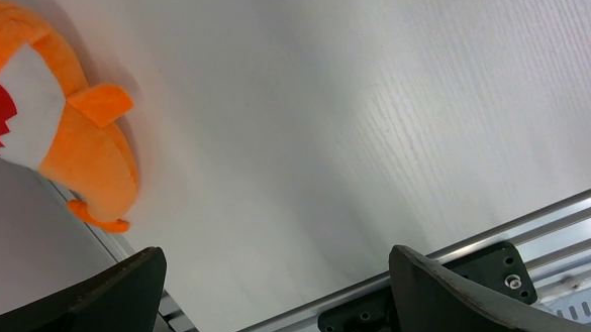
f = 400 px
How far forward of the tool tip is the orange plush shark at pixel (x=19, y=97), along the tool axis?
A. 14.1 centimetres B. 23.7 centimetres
A
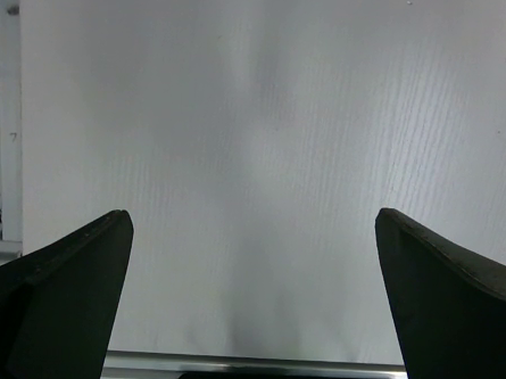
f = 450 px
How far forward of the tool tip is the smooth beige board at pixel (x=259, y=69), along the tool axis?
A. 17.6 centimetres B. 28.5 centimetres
A
